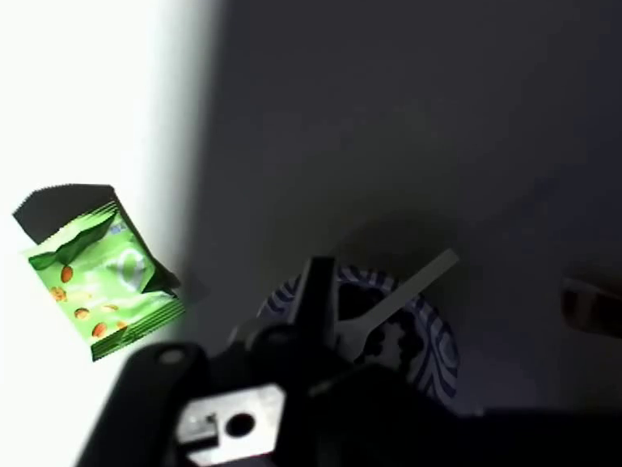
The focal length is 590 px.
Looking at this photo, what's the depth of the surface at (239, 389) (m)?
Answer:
0.114 m.
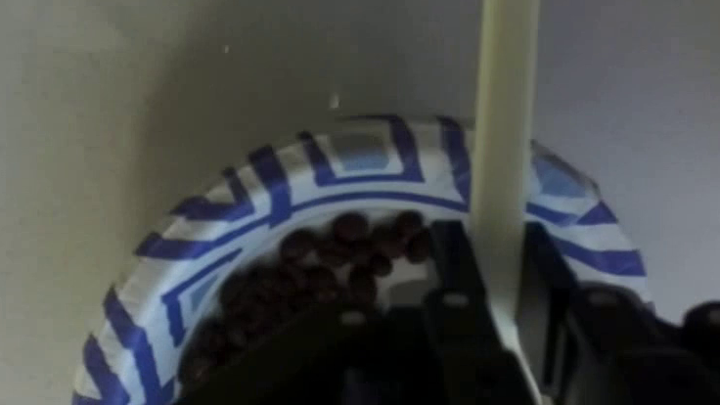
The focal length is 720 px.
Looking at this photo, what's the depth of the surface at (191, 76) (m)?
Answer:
0.185 m.
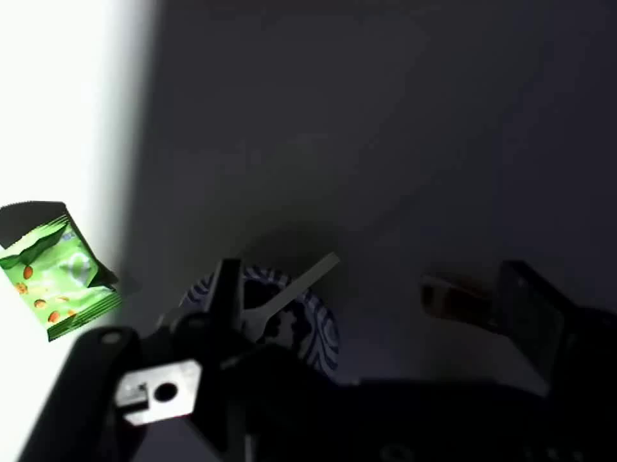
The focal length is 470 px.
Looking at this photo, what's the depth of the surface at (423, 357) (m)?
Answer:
0.444 m.
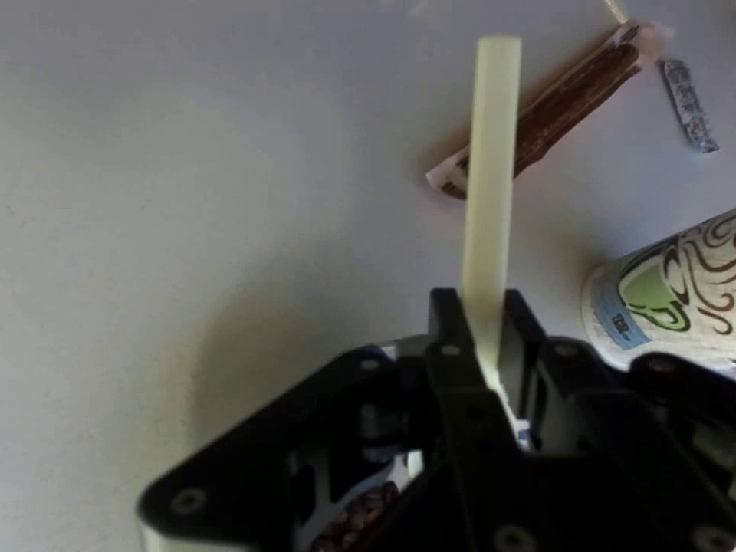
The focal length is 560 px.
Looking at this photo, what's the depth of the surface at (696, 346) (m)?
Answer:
0.255 m.
